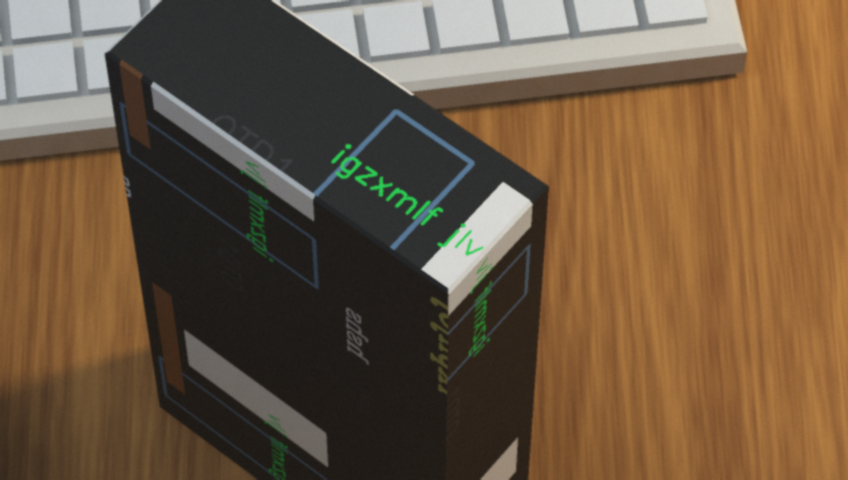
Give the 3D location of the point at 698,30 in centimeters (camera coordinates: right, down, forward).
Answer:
(7.4, -5.7, 82.6)

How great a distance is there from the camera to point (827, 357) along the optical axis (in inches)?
31.13

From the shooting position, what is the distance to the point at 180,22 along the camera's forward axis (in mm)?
646

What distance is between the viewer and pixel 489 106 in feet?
2.72

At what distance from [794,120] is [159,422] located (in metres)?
0.19

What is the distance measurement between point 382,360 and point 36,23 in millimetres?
206

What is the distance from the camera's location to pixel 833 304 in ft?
2.62

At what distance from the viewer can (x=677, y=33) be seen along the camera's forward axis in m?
0.83

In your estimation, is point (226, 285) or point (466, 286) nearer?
point (466, 286)

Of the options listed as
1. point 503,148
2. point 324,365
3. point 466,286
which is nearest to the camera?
point 466,286

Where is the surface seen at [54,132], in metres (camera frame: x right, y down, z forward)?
(-0.098, -0.029, 0.811)

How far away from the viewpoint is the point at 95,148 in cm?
82.0

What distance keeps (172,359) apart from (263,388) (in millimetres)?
37

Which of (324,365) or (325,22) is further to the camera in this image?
(325,22)

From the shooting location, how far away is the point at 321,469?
28.94 inches

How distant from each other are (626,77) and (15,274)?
0.17 m

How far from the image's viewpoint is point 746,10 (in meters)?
0.85

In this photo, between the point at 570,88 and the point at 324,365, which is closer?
the point at 324,365

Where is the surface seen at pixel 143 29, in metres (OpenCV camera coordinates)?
(-0.059, -0.045, 0.646)

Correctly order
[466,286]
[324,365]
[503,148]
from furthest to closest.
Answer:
[503,148] > [324,365] > [466,286]

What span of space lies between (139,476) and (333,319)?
12.9 cm

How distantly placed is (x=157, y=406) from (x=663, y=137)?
157 mm

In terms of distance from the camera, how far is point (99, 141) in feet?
2.68
